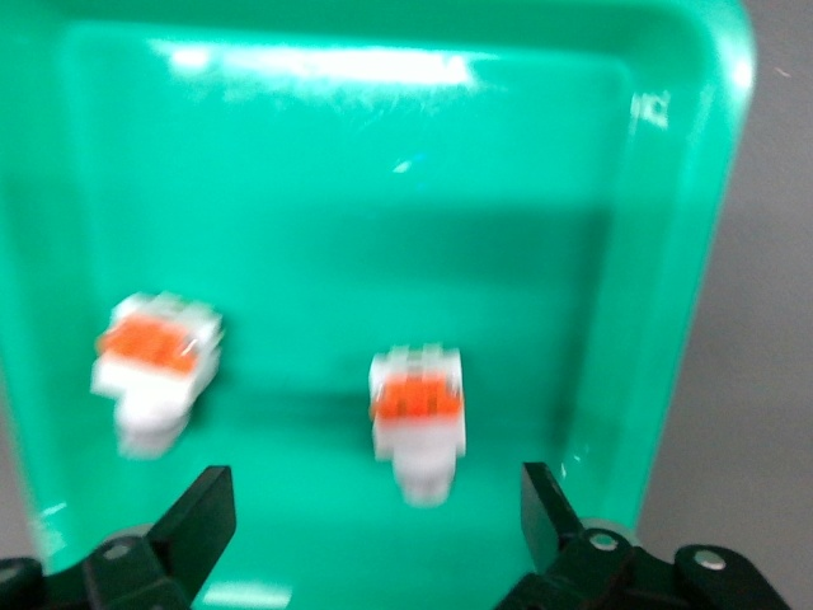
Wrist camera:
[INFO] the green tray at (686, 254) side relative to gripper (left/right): right
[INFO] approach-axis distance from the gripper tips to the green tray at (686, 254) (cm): 1.5
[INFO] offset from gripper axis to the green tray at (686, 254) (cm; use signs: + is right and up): (10.8, 8.1)
